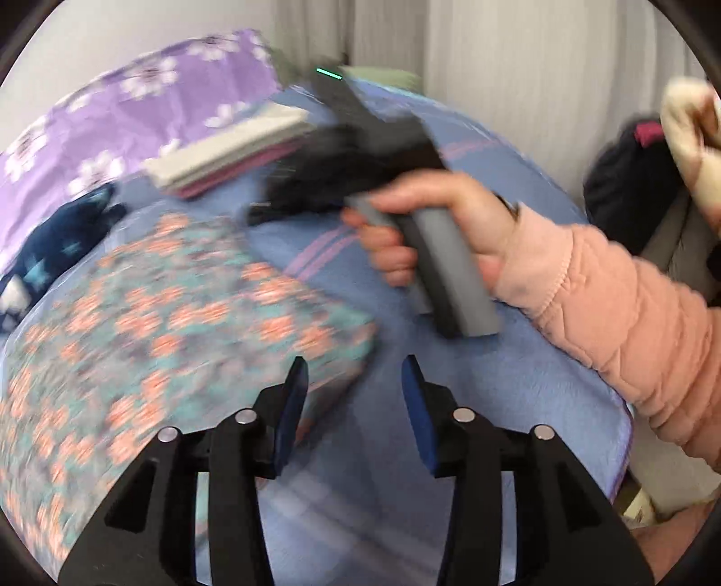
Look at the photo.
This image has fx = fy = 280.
From this vantage point, how far off is the blue blanket at x=496, y=383, in centimeters? Format: JSON
Answer: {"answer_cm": 15.5}
Guess how far the surface at x=137, y=169 is from the lens. (in centimeters) Format: JSON
Answer: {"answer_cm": 70.0}
Where along the depth axis is the folded floral garment at x=180, y=307, counting from the camera, in centimeters? Format: JSON
Answer: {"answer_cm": 18.6}
How far from the blue blanket at x=496, y=383 is the folded floral garment at x=180, y=307, in centimeters? Format: JSON
Answer: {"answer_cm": 23.5}
When you look at this picture and think about how far things are from the camera, which would you say is nearer, the surface at x=404, y=420 or the surface at x=206, y=232? Format: JSON
Answer: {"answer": "surface at x=404, y=420"}
If I'm looking through this camera, how far away is the surface at x=175, y=342, in centimeters? Format: JSON
Answer: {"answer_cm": 16.6}
